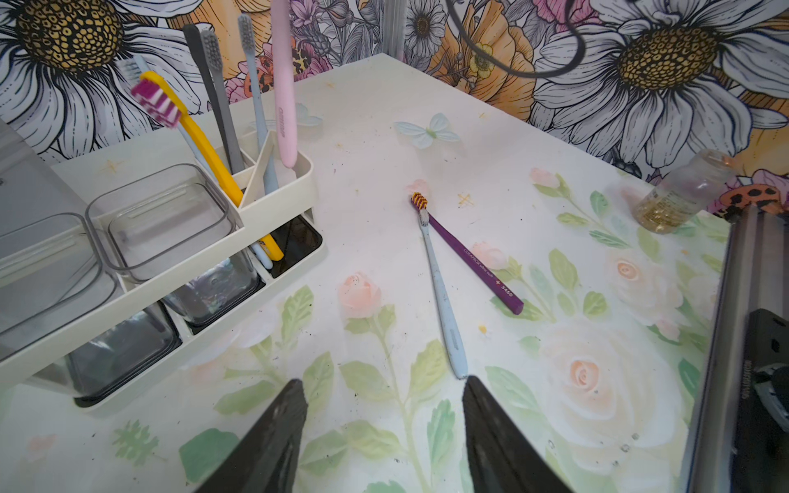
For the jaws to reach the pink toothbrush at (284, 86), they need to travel 6.6 cm left, 9.0 cm up and 14.0 cm forward.
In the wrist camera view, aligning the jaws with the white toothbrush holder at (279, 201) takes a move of 8.5 cm left and 1.3 cm up.
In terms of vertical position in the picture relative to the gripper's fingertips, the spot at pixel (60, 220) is further up.
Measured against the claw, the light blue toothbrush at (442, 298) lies right.
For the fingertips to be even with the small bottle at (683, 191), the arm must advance 25.7 cm.
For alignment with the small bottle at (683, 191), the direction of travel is right.
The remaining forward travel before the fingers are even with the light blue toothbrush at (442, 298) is 16.8 cm.
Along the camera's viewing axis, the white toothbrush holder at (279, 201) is 22.1 cm out.
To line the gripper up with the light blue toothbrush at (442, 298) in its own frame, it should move 5.8 cm right and 9.4 cm down.
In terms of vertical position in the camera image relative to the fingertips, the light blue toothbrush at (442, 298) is further up.
